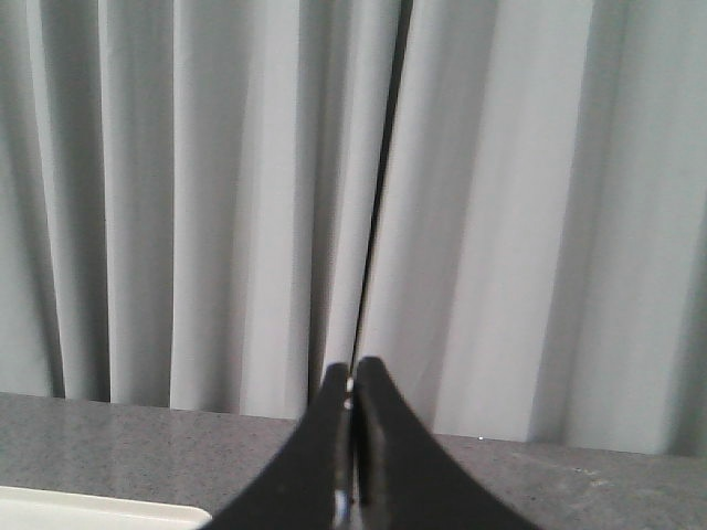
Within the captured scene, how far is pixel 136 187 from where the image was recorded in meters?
0.71

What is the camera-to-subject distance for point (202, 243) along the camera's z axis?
27.41 inches

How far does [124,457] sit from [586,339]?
580 millimetres

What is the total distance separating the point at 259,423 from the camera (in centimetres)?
70.6

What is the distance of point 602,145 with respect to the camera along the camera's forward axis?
65.4 cm

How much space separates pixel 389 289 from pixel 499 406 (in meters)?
0.22

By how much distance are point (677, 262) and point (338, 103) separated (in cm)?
44.5

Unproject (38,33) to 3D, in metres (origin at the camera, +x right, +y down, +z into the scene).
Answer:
(-0.369, -0.259, 0.649)

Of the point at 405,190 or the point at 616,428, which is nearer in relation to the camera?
the point at 405,190

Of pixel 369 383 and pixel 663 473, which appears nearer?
pixel 369 383

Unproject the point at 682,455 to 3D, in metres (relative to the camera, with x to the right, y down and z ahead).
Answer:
(0.429, 0.262, 0.708)

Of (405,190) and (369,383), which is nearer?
(369,383)

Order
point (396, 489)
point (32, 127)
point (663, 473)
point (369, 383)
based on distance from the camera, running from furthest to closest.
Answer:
point (32, 127)
point (663, 473)
point (369, 383)
point (396, 489)

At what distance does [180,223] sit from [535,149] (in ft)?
1.43

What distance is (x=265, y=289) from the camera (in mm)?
696

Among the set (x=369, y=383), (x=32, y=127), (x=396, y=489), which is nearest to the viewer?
(x=396, y=489)

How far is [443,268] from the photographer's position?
70.8cm

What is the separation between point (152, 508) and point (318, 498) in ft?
1.76

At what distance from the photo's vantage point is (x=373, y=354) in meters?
0.69

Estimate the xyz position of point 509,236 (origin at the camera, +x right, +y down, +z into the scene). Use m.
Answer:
(0.197, -0.019, 0.672)

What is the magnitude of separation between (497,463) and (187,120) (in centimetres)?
55.0

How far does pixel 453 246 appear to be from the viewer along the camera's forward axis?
70.2 centimetres

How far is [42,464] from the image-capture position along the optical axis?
597 millimetres
